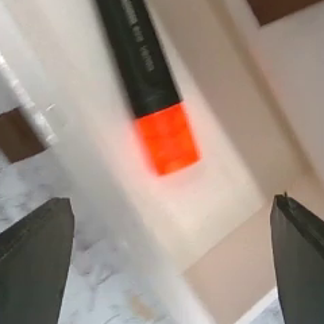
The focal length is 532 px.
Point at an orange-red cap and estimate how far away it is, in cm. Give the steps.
Position in the image: (168, 139)
Opposite edges: (157, 112), (178, 169)
Size in the image = sqrt((178 - 157)^2 + (169 - 112)^2) = 61 px
Actual size ≈ 3.1 cm
Distance from the camera = focal length * actual size / size in the image = 532 * 3.1 / 61 = 27.0 cm
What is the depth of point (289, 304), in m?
0.126
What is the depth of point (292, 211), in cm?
12.8
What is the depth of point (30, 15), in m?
0.255
